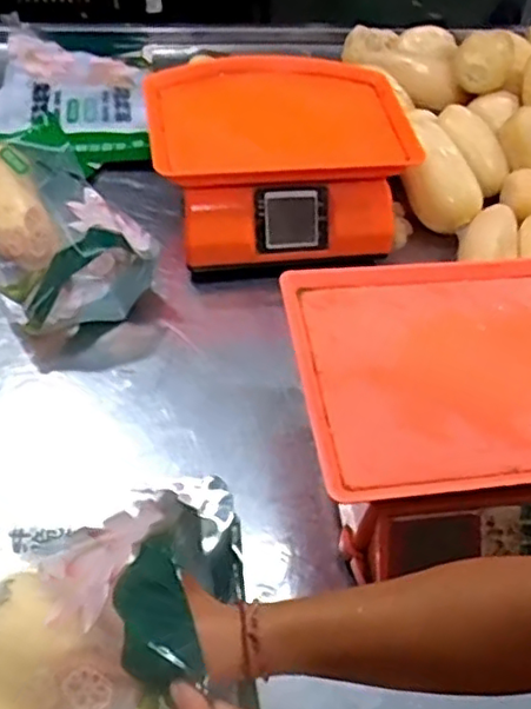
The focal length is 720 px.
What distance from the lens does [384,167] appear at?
2.460 ft

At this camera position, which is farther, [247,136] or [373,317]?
[247,136]

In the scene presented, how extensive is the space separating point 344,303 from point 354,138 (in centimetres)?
27.3

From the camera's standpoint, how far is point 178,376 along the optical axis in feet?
2.334

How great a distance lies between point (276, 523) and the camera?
62.3 centimetres

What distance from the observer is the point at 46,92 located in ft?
3.166

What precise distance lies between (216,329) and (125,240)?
0.413ft

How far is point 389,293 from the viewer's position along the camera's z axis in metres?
0.634

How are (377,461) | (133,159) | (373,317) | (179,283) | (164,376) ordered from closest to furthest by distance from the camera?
(377,461) → (373,317) → (164,376) → (179,283) → (133,159)

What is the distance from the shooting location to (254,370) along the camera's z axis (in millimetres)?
726

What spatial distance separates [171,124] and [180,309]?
0.632ft

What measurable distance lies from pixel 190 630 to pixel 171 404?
12.29 inches

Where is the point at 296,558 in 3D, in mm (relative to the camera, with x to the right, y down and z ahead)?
(26, 173, 605)

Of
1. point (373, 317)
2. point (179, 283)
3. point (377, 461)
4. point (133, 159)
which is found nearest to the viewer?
point (377, 461)

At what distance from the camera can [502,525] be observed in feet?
1.794

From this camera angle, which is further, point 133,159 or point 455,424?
point 133,159

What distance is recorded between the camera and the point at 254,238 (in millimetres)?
776

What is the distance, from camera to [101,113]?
947 millimetres

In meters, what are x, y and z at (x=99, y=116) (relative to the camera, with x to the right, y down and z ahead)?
(-0.210, -0.303, 0.945)

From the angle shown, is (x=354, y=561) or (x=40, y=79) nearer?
(x=354, y=561)

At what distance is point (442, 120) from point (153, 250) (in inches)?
15.47

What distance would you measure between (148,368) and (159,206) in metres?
0.231

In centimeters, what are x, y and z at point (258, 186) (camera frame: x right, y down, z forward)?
(-0.7, -17.3, 75.7)
